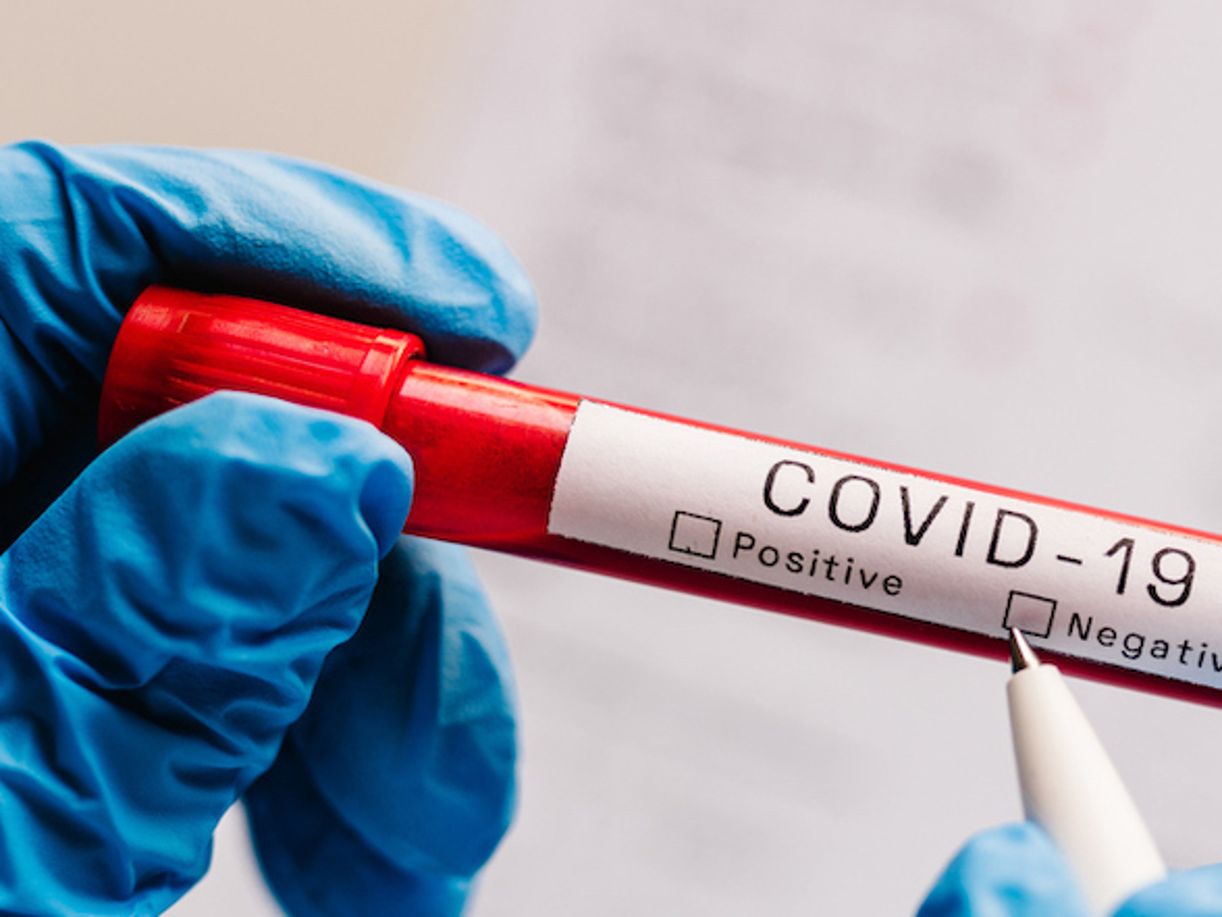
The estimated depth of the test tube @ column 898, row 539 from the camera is 10.9 cm.
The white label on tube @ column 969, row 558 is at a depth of 10.9 cm.
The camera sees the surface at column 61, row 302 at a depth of 12.5 cm.
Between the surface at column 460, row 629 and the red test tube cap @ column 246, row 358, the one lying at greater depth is the surface at column 460, row 629.
